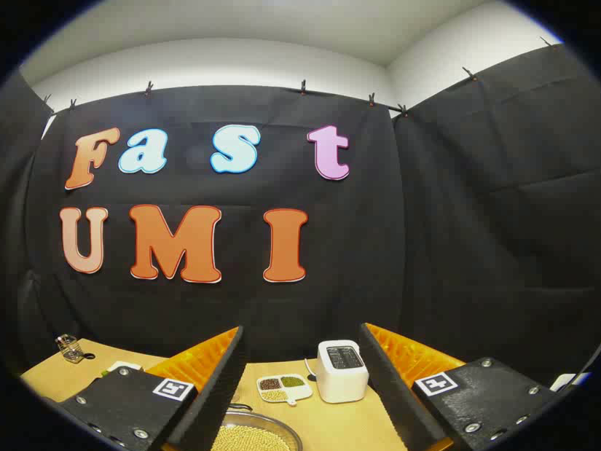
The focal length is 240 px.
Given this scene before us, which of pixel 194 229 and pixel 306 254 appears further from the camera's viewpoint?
pixel 306 254

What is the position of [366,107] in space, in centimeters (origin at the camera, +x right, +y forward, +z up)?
(40.5, 121.2, 81.5)

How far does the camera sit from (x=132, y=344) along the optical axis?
63.0 centimetres

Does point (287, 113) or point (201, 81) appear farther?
point (201, 81)

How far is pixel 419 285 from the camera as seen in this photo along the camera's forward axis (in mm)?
886

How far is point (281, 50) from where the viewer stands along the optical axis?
1406mm

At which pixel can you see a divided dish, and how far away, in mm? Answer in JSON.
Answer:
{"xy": [284, 388], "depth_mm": 525}

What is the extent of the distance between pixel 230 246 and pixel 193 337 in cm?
43.3

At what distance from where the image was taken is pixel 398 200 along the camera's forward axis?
1037mm

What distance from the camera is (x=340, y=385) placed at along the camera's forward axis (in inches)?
17.40

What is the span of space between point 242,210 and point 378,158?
2.377 ft

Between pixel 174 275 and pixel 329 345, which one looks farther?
pixel 174 275

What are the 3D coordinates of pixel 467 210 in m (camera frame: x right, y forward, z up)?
(0.647, 0.736, 0.065)

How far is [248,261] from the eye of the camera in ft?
2.714

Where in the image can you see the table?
[341,433]

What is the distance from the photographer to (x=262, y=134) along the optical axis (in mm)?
924

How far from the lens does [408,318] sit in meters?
0.891

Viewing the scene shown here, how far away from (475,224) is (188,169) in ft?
3.633

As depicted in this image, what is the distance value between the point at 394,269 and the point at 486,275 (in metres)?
0.417
